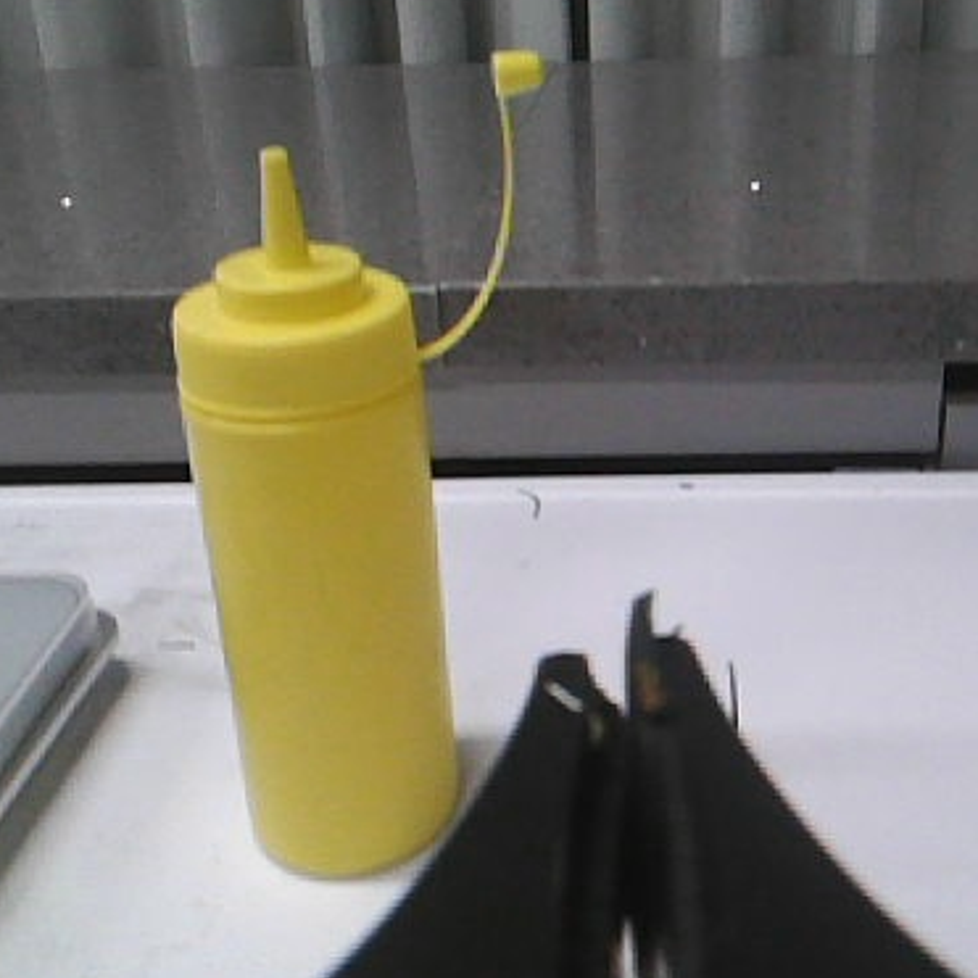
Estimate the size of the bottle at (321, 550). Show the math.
True span ~ 20.4 cm
Edge pixels: (271, 148), (361, 870)
Apparent span = sqrt((361 - 271)**2 + (870 - 148)**2) = 728 px
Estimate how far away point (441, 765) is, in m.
0.39
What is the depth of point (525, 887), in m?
0.08
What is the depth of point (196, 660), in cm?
47.9
